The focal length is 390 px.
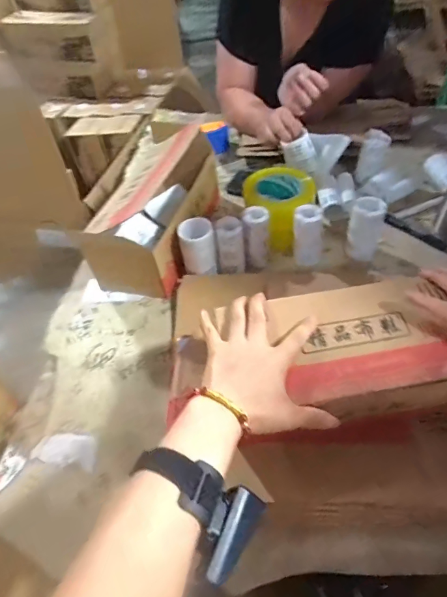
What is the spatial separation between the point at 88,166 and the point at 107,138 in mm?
115

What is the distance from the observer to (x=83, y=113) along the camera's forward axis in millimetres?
1445

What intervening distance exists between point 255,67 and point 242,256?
63.5cm

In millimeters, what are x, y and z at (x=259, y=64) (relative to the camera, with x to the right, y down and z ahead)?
(97, -625, 1026)

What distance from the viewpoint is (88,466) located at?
49.3 centimetres

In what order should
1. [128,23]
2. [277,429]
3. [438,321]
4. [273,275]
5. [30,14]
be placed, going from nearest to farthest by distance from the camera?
[277,429]
[438,321]
[273,275]
[30,14]
[128,23]

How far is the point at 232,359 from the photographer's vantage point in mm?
388

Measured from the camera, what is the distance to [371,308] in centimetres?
44.9

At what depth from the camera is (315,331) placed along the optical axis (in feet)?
1.405

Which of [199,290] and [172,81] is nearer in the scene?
[199,290]

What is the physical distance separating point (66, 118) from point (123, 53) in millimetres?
517

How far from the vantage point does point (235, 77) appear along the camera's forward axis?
1011 mm

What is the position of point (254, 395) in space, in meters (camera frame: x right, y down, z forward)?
(0.029, 0.090, 0.363)

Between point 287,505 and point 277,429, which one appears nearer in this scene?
point 277,429

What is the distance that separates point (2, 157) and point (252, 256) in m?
0.810

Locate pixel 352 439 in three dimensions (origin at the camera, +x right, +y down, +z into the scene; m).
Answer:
(0.152, 0.166, 0.457)

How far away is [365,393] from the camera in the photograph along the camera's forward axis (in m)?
0.383

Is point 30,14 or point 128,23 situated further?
point 128,23

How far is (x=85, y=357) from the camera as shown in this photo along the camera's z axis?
59.1cm

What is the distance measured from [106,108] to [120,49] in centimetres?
44.6

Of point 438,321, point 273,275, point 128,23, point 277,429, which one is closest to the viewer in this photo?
point 277,429

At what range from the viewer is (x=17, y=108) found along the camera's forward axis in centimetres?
101.1

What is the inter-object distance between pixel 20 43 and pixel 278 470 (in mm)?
1766
